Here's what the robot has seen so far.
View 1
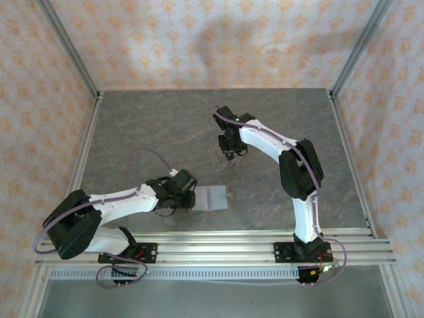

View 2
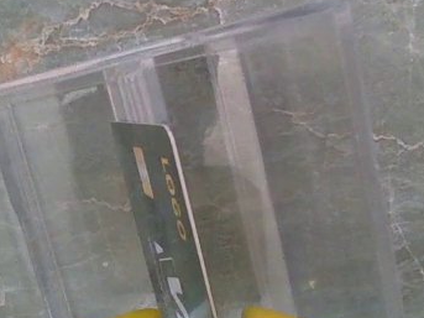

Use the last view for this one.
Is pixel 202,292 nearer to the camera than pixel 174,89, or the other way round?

Pixel 202,292

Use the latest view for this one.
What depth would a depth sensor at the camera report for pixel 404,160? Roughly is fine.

0.15 metres

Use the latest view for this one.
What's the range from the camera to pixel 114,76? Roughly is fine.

0.14 metres

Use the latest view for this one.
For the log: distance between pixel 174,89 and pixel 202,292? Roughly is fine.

0.07 metres

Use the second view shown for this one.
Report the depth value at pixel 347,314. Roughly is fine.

0.15 metres

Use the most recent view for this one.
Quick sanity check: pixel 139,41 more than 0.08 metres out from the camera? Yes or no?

Yes

